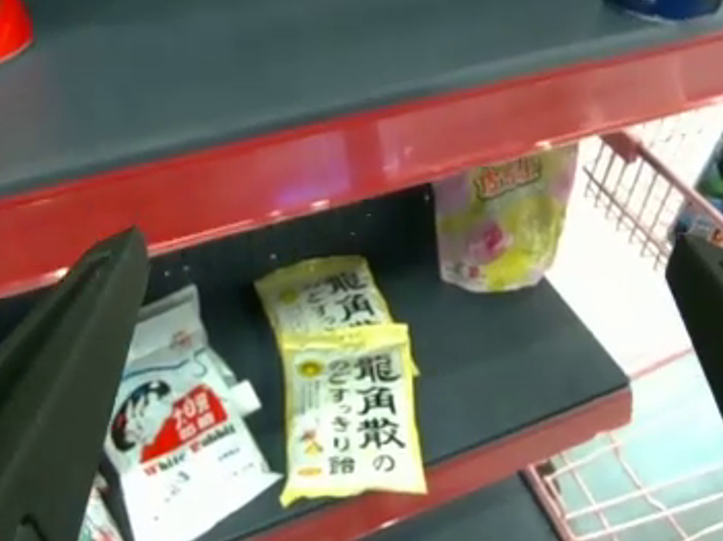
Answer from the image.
camera distance: the spot at pixel (412, 157) less than the spot at pixel (108, 19)? Format: JSON -> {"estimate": true}
Camera-to-spot at pixel (151, 395) range? (Unit: meters) Roughly is fine. Format: JSON -> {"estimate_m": 0.63}
How far away does the spot at pixel (553, 192) sit from the point where this was shot? (Unit: meters) Roughly is fine. Format: JSON -> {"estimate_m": 0.75}
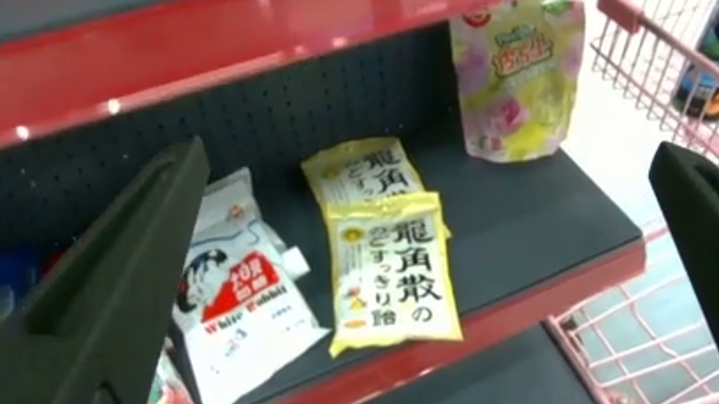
camera distance: the spot at pixel (224, 164) less than the spot at pixel (203, 295)? Format: JSON -> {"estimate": false}
Camera-to-spot at pixel (238, 329) range? (Unit: meters) Roughly is fine. Format: JSON -> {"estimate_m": 0.58}
How far away does the spot at pixel (503, 173) sit from the point where this was shot? (Unit: meters) Roughly is fine. Format: JSON -> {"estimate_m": 0.73}
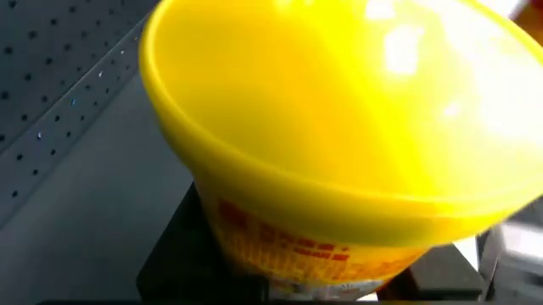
camera distance: the spot at pixel (22, 17) less than the spot at pixel (87, 178)? Format: JSON -> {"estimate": true}
Camera-to-spot at pixel (142, 213) range? (Unit: meters) Roughly is fine. Format: JSON -> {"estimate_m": 0.26}
How far away does the spot at pixel (81, 173) sit from the point where this was shot? (Unit: meters) Roughly is fine. Format: JSON -> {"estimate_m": 0.28}
